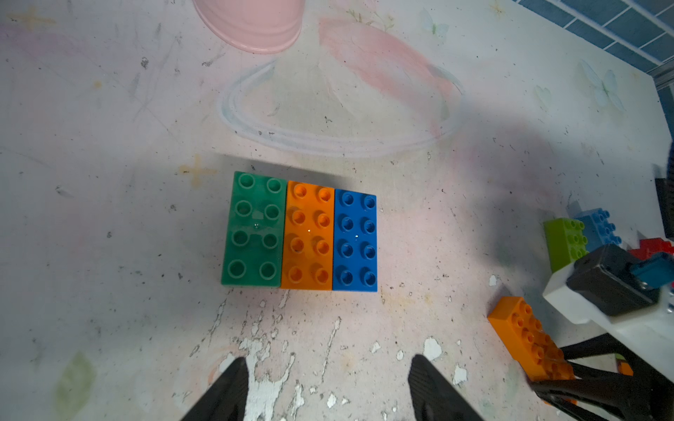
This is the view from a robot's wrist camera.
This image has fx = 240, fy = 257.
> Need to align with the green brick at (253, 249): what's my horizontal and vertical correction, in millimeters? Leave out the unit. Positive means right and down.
(-44, -14)
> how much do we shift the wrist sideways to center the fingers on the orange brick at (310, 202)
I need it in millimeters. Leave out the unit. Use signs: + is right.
-13
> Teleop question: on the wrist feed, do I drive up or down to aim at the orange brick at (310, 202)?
up
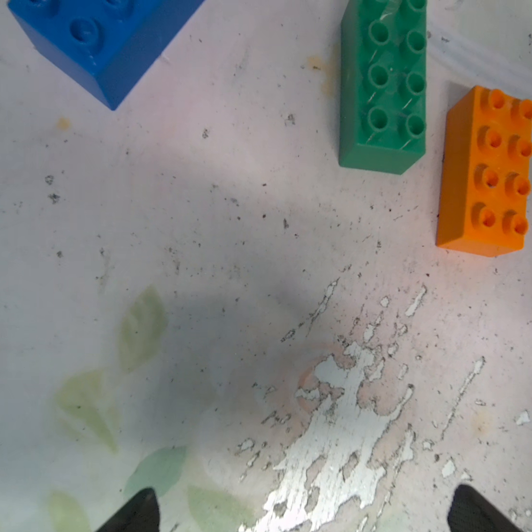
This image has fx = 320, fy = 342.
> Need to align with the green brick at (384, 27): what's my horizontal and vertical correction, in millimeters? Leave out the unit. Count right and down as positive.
(31, -123)
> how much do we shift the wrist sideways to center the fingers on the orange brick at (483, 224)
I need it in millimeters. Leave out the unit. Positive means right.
75
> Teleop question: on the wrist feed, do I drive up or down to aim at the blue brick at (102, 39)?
up
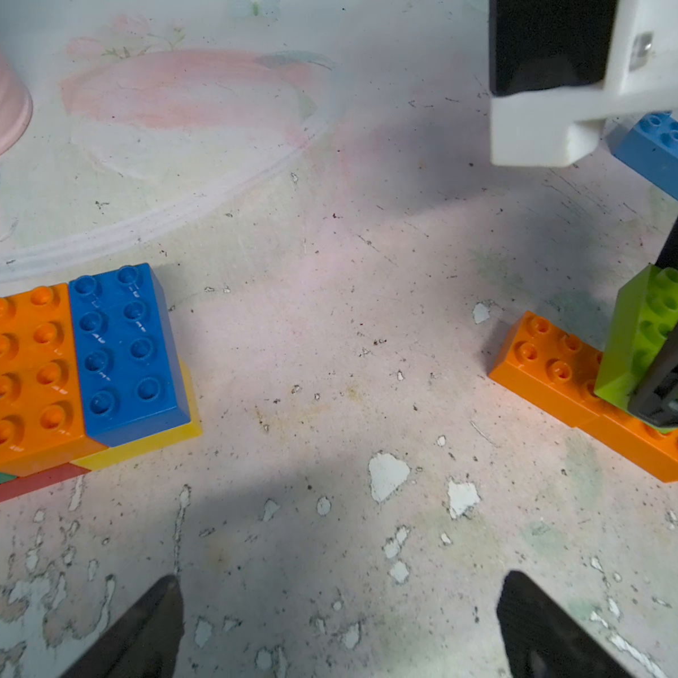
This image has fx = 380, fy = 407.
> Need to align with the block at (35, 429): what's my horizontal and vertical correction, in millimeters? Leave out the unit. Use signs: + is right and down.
(-107, -9)
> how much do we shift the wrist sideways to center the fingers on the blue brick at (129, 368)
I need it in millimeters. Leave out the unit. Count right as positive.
-80
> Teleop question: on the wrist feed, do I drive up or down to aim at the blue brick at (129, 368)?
up
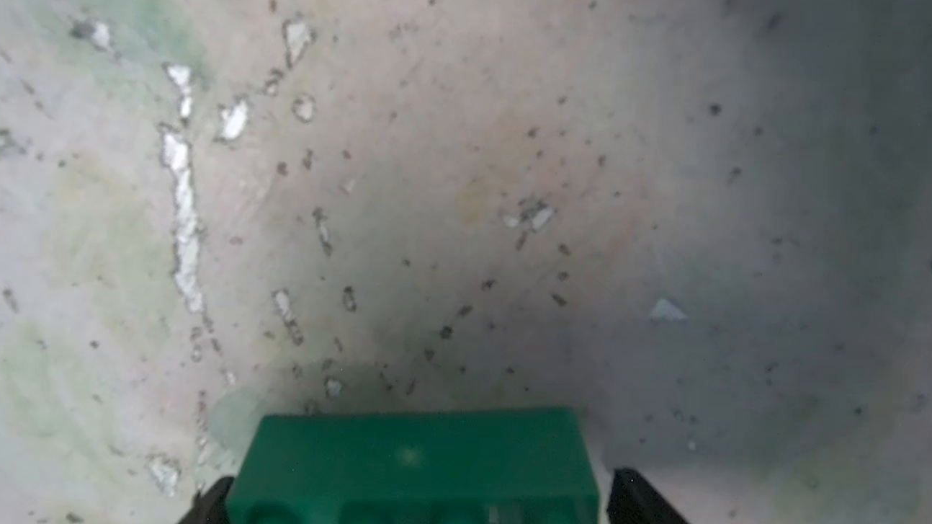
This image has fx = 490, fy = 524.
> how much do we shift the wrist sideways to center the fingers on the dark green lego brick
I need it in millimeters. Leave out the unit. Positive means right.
-3
